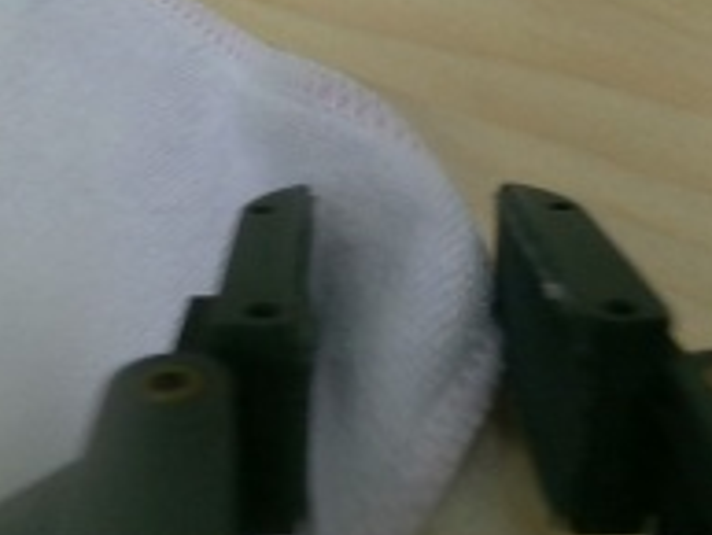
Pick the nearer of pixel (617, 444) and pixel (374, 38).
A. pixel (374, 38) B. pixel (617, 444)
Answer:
B.
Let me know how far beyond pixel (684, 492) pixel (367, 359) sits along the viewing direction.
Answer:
2.1 cm
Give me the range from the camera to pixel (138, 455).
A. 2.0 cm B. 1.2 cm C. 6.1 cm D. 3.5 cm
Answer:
C.
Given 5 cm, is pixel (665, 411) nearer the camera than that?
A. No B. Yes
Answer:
A.
